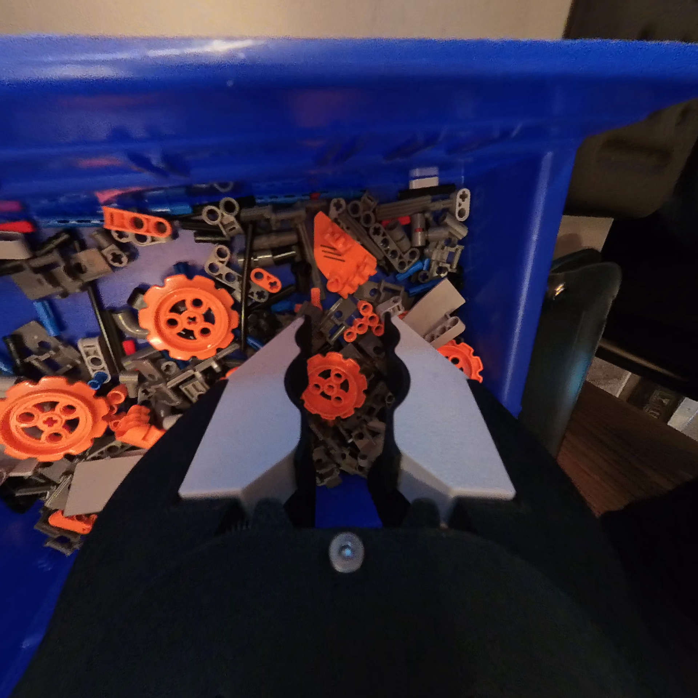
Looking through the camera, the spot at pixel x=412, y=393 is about 0.087 m away.
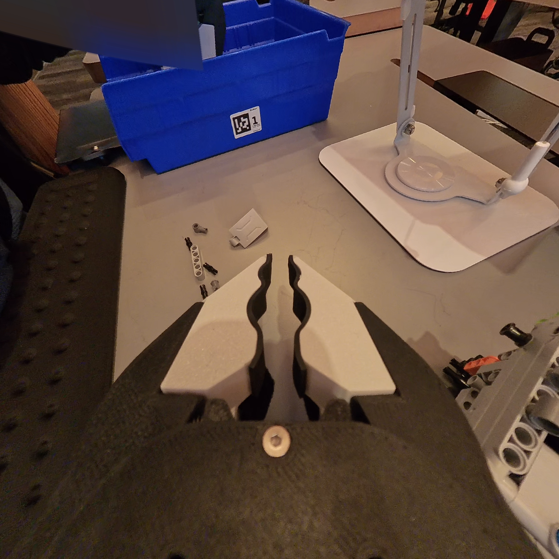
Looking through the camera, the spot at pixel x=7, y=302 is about 0.200 m away.
